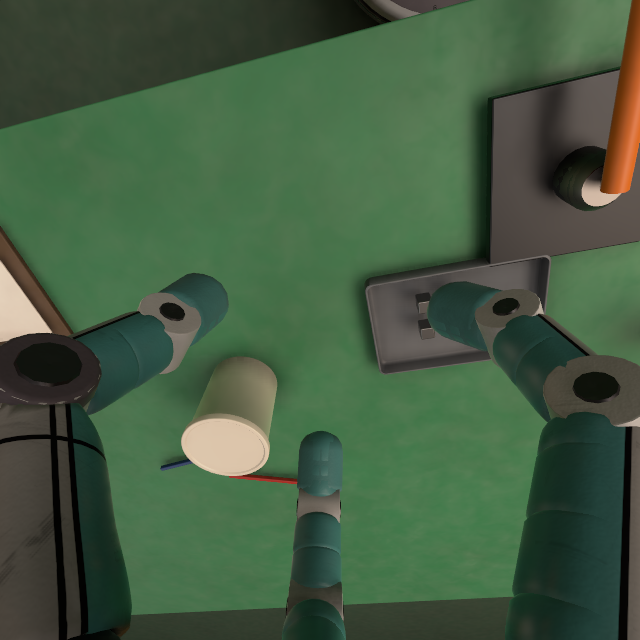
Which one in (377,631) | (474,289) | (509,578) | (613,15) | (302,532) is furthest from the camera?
(377,631)

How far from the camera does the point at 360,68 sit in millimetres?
378

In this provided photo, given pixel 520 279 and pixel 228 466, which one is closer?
pixel 520 279

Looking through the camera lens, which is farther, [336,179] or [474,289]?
[336,179]

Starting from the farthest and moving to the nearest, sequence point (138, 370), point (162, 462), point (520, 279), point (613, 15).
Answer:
point (162, 462), point (520, 279), point (613, 15), point (138, 370)

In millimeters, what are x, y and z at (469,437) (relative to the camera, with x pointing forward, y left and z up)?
(662, -255, -201)

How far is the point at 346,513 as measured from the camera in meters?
0.80

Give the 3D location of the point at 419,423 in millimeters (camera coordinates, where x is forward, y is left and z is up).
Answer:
(648, -166, -173)

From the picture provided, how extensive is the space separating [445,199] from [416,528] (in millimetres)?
697

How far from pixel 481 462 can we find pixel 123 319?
746 mm

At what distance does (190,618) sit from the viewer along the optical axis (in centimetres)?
327.1

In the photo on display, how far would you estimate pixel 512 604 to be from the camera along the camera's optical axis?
0.05 meters

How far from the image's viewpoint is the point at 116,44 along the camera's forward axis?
1082mm

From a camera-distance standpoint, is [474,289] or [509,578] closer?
[474,289]

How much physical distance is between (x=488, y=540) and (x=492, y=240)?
71.2 centimetres

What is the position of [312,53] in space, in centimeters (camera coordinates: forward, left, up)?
(37.3, 0.7, 25.7)

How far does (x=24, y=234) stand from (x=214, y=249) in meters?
0.24

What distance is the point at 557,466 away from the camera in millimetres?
55

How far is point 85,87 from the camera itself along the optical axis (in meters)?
1.14

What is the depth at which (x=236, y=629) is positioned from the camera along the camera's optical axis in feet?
11.03

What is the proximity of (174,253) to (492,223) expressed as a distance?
385 millimetres

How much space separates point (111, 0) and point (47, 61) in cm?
26.5

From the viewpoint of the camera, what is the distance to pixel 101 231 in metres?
0.48
